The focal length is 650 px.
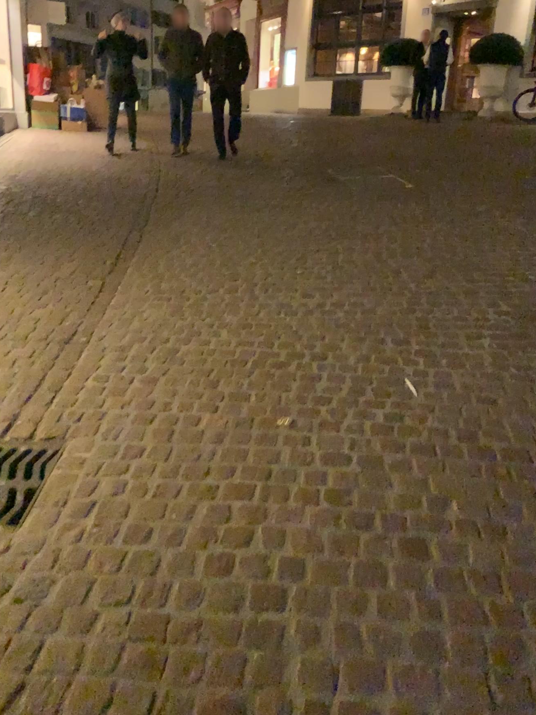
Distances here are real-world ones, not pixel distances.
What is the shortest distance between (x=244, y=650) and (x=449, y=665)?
0.49m

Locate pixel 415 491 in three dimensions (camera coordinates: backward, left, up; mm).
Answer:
(-2170, -491, -446)

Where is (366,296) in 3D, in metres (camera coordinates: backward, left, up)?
(-3.85, -0.59, 0.37)

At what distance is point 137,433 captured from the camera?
99.6 inches

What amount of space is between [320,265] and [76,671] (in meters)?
3.23

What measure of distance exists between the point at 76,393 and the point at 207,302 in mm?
1169

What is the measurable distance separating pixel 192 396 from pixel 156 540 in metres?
0.88

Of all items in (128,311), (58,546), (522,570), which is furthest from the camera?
(128,311)

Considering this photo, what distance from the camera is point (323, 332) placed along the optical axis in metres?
3.36

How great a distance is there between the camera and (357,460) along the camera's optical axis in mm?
2333

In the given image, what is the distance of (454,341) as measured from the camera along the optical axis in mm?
3274

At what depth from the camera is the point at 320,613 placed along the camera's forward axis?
171 cm

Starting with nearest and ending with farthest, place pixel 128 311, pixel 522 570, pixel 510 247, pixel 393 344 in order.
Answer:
1. pixel 522 570
2. pixel 393 344
3. pixel 128 311
4. pixel 510 247

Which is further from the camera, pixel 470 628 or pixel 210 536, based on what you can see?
pixel 210 536

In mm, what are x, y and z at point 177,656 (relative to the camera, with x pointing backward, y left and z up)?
(-1591, 219, -721)

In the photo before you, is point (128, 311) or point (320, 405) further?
point (128, 311)

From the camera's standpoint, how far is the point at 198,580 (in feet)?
5.98

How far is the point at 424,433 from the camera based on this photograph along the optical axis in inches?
98.2

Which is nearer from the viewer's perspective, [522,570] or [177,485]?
[522,570]

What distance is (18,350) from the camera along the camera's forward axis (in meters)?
3.15

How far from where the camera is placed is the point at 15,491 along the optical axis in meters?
2.25

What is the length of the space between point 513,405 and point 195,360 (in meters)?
1.43

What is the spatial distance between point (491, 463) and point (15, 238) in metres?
3.77
